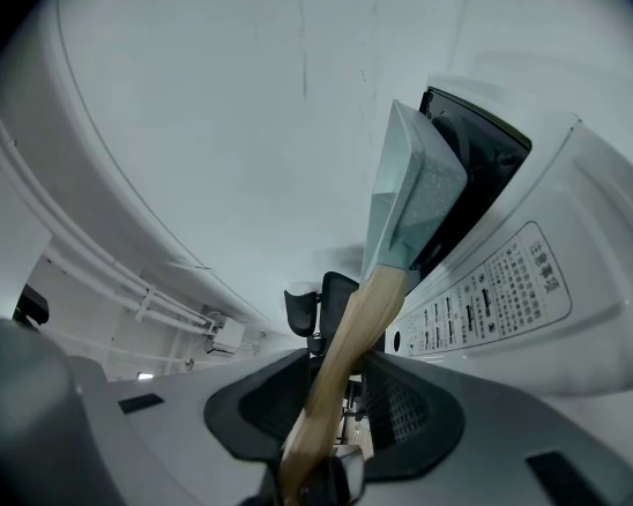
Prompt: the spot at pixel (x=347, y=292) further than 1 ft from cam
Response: Yes.

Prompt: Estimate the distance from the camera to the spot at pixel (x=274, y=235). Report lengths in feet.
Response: 3.0 ft.

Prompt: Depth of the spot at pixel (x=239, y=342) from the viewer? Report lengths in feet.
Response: 12.5 ft.

